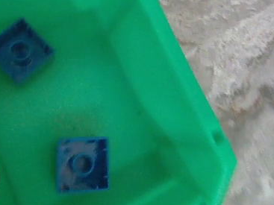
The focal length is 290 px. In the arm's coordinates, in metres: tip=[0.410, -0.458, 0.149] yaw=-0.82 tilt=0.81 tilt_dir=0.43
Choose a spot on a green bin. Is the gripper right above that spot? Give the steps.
Green bin: pixel (140, 74)
Spot straight below the gripper: (92, 161)
Offset right in the image ≈ 0.028 m
Offset up in the image ≈ 0.055 m
Image right, in the arm's axes = (cos(yaw), sin(yaw)) = (cos(-0.82), sin(-0.82)) = (0.682, -0.731)
Image up, in the arm's axes = (-sin(yaw), cos(yaw)) = (0.731, 0.682)
Move = offset right × image right + offset up × image up = 0.028 × (0.682, -0.731) + 0.055 × (0.731, 0.682) = (0.059, 0.017) m
Goal = tip + move = (0.410, -0.458) + (0.059, 0.017) = (0.469, -0.441) m
Distance to move = √(0.059² + 0.017²) = 0.061 m
Lined up (within 0.02 m)? 0.061 ≥ 0.02, so no
